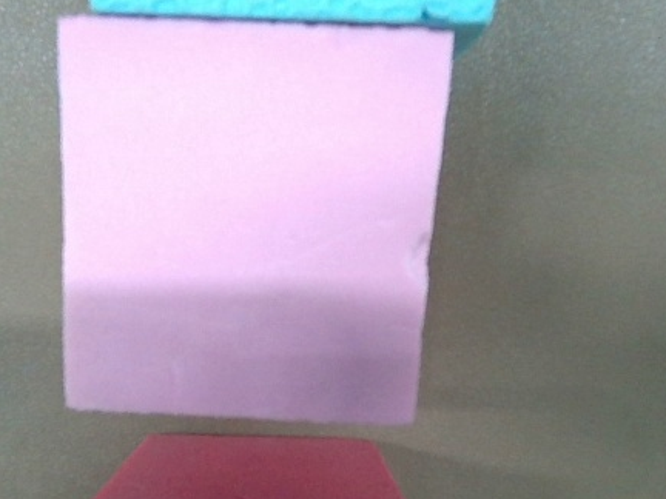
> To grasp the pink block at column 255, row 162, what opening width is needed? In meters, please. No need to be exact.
0.06
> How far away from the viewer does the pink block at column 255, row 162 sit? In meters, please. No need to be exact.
0.09
